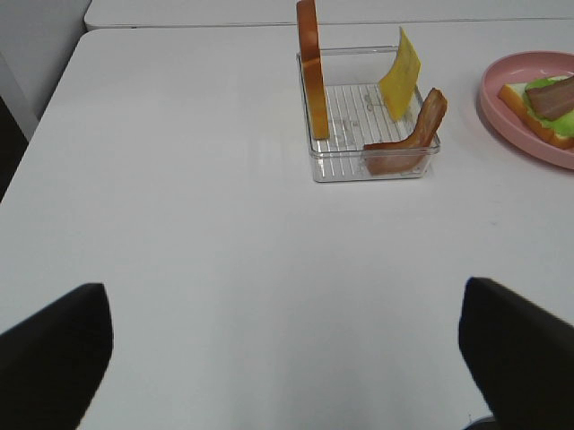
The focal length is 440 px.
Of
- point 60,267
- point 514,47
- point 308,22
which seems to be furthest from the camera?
point 514,47

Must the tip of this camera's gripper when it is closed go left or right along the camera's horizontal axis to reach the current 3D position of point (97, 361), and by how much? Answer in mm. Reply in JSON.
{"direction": "left", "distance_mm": 47}

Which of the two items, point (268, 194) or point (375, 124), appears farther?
point (375, 124)

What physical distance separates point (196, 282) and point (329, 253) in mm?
127

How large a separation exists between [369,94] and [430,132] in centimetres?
14.4

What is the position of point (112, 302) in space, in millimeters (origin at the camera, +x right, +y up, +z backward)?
(-151, -94, -391)

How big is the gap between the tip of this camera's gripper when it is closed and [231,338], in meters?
0.267

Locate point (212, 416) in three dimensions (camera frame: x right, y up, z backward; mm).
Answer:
(-54, -164, -330)

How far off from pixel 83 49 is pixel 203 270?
432mm

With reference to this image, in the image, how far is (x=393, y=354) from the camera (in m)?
0.360

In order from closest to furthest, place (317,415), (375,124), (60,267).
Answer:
(317,415) → (60,267) → (375,124)

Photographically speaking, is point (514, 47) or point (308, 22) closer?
point (308, 22)

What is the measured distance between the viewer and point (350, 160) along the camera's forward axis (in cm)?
46.6

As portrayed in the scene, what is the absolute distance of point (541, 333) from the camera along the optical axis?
0.089m

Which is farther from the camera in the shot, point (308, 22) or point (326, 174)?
point (326, 174)

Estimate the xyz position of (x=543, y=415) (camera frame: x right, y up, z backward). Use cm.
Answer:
(5.1, -4.3, -8.8)

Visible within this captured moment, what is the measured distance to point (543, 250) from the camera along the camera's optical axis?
42.5 centimetres

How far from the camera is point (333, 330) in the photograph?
373 mm

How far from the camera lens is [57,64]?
2.087 feet

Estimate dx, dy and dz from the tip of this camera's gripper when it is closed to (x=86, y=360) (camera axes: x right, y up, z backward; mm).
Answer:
(-47, -8, 15)

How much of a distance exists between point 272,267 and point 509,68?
1.395 feet

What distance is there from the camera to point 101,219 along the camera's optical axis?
45.1cm

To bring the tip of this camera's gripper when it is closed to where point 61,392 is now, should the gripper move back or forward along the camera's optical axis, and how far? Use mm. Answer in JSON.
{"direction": "back", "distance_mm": 25}

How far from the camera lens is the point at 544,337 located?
87mm

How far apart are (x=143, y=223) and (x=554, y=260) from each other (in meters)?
0.397

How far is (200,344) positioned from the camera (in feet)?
1.201
